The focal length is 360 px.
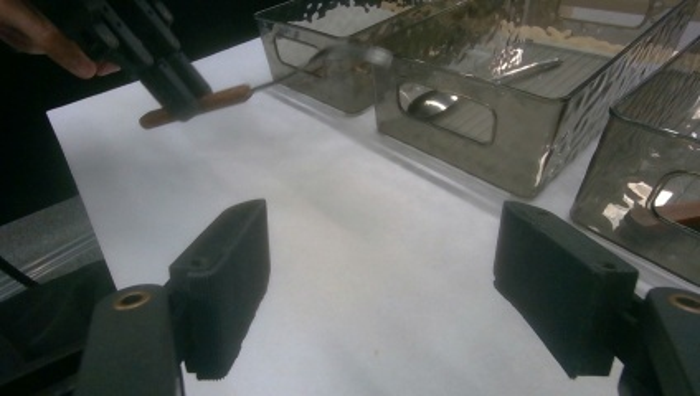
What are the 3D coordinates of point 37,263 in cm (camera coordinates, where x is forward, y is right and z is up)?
(113.4, -99.4, -20.9)

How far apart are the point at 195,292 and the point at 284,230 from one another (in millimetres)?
190

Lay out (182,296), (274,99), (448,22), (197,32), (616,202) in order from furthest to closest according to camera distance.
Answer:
(197,32)
(274,99)
(448,22)
(616,202)
(182,296)

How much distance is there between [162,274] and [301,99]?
235 mm

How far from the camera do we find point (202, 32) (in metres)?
1.052

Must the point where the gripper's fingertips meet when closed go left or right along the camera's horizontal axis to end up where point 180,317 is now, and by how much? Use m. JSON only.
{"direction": "left", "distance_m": 0.038}

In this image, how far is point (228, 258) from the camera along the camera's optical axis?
69mm

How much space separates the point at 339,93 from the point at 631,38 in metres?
0.302

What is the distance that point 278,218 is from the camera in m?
0.262

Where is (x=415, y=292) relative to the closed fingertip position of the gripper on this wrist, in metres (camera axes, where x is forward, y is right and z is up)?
(0.092, 0.029, -0.048)

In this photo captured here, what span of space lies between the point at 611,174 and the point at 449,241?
0.094 m

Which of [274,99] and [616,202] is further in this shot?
[274,99]

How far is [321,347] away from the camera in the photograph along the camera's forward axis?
0.187 metres

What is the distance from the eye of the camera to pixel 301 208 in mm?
267

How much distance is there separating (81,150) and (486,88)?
1.275ft

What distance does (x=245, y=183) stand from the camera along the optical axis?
0.296 m

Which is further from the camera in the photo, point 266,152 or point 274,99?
point 274,99

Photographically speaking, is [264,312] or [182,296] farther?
[264,312]

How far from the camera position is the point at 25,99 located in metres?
0.970

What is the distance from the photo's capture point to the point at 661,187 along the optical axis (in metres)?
0.172

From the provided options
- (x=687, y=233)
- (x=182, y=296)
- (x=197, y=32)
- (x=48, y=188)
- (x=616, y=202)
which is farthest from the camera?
(x=48, y=188)

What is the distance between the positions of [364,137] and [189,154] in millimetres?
166

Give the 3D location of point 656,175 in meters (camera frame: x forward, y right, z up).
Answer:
(0.173, 0.149, 0.011)

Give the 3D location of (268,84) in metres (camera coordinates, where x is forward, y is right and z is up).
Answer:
(0.428, -0.097, 0.135)

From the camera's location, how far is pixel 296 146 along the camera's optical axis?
1.080ft

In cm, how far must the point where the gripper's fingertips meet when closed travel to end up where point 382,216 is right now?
13.9

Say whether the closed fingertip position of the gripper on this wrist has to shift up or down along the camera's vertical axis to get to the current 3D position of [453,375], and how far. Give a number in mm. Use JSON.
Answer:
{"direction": "down", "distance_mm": 78}
